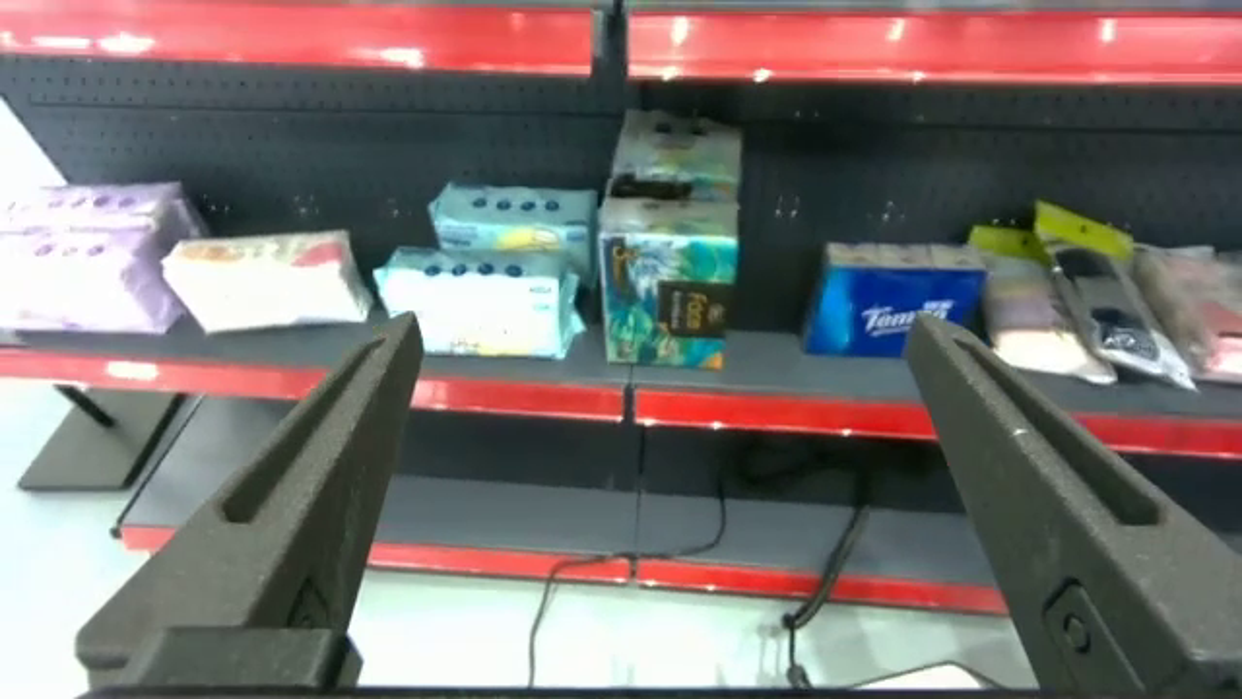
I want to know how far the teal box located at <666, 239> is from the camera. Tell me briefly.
Measured from the camera, the teal box located at <666, 239> is 59.5 centimetres away.

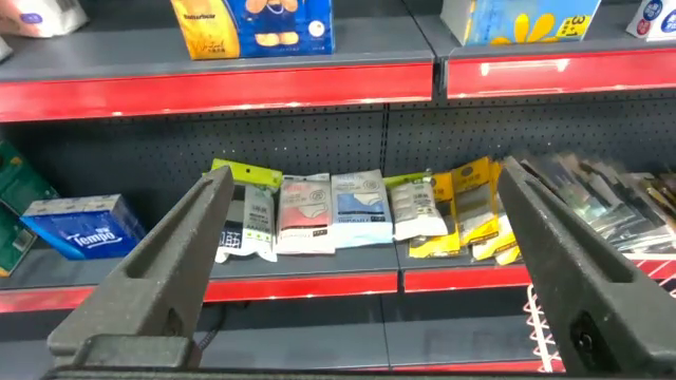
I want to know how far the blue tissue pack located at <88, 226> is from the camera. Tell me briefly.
Measured from the camera, the blue tissue pack located at <88, 226> is 62.9 centimetres away.

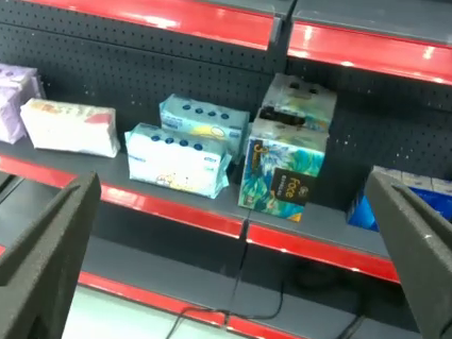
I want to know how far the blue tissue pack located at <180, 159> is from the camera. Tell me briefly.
Measured from the camera, the blue tissue pack located at <180, 159> is 69.9 centimetres away.

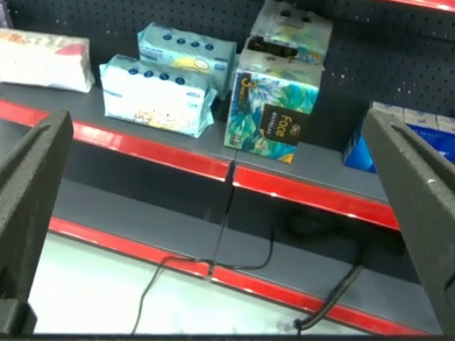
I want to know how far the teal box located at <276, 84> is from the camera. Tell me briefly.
Measured from the camera, the teal box located at <276, 84> is 59.2 centimetres away.

